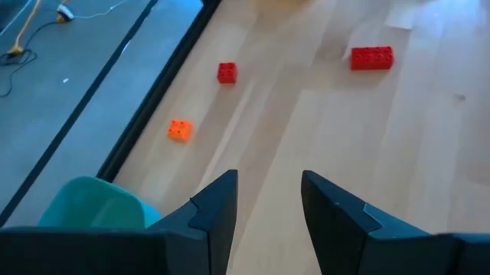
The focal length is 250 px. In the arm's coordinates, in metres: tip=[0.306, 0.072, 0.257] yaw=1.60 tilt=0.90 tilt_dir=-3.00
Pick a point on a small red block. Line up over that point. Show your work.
Small red block: pixel (227, 68)
Spot straight below the gripper: (284, 253)
Gap right in the image ≈ -0.078 m
Gap up in the image ≈ 0.305 m
Image right, in the arm's axes = (cos(yaw), sin(yaw)) = (cos(1.60), sin(1.60)) = (-0.029, 1.000)
Image up, in the arm's axes = (-sin(yaw), cos(yaw)) = (-1.000, -0.029)
Move = gap right · image right + gap up · image up = -0.078 · (-0.029, 1.000) + 0.305 · (-1.000, -0.029) = (-0.303, -0.087) m
New position = tip + move = (0.306, 0.072) + (-0.303, -0.087) = (0.003, -0.015) m
Length of the move = √((-0.303)² + (-0.087)²) = 0.315 m
Lined up before the move (within 0.02 m)? 0.315 ≥ 0.02, so no
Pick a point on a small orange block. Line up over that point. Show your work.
Small orange block: pixel (179, 132)
Spot straight below the gripper: (284, 253)
Gap right in the image ≈ -0.159 m
Gap up in the image ≈ 0.186 m
Image right, in the arm's axes = (cos(yaw), sin(yaw)) = (cos(1.60), sin(1.60)) = (-0.029, 1.000)
Image up, in the arm's axes = (-sin(yaw), cos(yaw)) = (-1.000, -0.029)
Move = gap right · image right + gap up · image up = -0.159 · (-0.029, 1.000) + 0.186 · (-1.000, -0.029) = (-0.181, -0.164) m
New position = tip + move = (0.306, 0.072) + (-0.181, -0.164) = (0.125, -0.092) m
Length of the move = √((-0.181)² + (-0.164)²) = 0.244 m
Lined up before the move (within 0.02 m)? 0.244 ≥ 0.02, so no
